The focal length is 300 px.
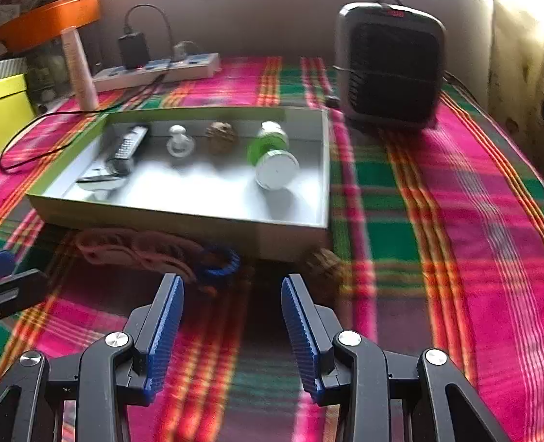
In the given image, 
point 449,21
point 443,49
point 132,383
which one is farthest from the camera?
point 449,21

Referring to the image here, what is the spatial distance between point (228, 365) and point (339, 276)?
0.076 meters

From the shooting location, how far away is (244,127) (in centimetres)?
28.1

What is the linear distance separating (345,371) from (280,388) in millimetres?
75

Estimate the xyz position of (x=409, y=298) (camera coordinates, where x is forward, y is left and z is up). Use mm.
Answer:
(166, -85, -48)

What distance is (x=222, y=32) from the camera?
0.548 metres

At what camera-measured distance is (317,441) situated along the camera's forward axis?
11.4cm

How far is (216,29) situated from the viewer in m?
0.543

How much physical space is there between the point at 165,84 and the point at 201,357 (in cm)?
43.6

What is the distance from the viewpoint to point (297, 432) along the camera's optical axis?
0.118 m

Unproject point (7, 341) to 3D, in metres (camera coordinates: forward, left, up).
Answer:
(0.135, 0.180, -0.090)

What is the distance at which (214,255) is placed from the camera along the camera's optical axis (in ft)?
0.537

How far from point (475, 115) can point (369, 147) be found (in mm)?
236

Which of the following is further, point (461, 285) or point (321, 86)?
point (321, 86)

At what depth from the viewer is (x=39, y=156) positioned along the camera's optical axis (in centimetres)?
28.5

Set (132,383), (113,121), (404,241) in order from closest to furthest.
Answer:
1. (132,383)
2. (404,241)
3. (113,121)

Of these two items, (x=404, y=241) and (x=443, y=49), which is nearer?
(x=404, y=241)

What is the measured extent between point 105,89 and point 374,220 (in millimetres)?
511

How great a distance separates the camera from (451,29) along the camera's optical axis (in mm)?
467

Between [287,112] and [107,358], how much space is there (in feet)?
0.822

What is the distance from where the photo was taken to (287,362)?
0.144 m

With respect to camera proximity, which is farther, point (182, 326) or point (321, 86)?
point (321, 86)

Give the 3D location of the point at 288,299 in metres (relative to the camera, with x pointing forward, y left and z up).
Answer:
(0.110, -0.007, -0.030)
